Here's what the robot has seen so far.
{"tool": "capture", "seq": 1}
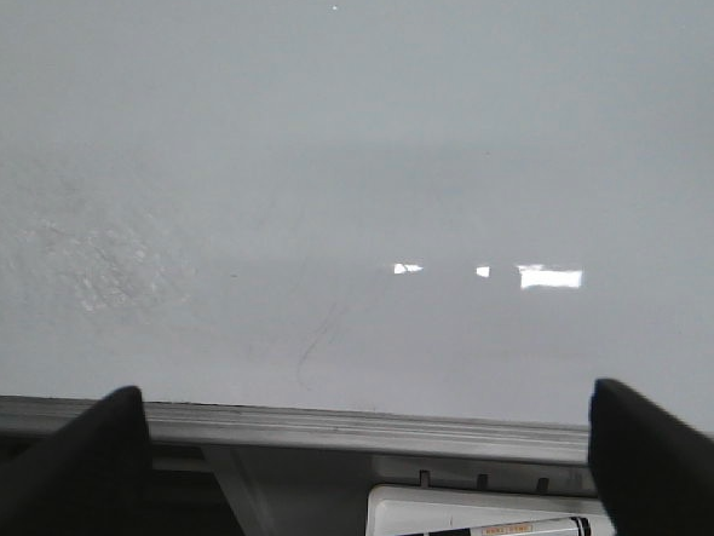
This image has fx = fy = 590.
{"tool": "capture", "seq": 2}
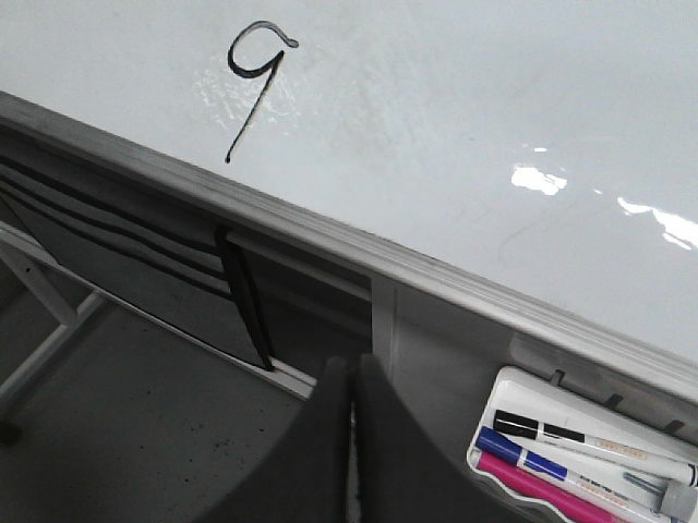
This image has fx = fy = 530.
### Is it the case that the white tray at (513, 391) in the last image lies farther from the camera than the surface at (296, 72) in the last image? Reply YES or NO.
YES

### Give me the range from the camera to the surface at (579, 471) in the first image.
29.2 centimetres

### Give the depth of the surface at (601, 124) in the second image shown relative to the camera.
25.7 centimetres

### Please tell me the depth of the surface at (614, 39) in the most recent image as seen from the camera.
24.9 centimetres

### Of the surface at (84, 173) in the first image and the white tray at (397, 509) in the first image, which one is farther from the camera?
The white tray at (397, 509) in the first image

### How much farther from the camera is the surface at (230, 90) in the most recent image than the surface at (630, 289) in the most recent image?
7.2 centimetres

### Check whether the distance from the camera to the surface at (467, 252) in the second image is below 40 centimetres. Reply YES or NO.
YES

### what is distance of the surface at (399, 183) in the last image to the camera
30.2 centimetres

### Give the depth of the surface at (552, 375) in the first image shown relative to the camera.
28.6 centimetres

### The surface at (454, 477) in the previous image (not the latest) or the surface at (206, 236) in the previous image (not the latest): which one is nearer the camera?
The surface at (206, 236) in the previous image (not the latest)

